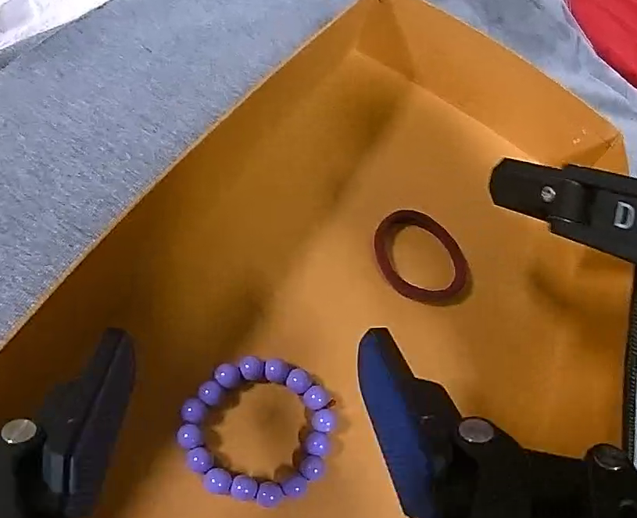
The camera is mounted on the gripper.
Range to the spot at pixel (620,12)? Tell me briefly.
Its depth is about 24.5 inches.
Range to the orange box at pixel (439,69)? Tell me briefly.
Its depth is about 12.1 inches.
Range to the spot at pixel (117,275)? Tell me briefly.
Its depth is about 5.9 inches.
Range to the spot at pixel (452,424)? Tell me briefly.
Its depth is about 3.3 inches.
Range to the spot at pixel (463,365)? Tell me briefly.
Its depth is about 8.3 inches.
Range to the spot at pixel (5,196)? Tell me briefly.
Its depth is about 7.4 inches.
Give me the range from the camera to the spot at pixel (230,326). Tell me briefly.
Roughly 7.3 inches from the viewpoint.
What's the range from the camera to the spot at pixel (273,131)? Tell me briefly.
That's 9.5 inches.
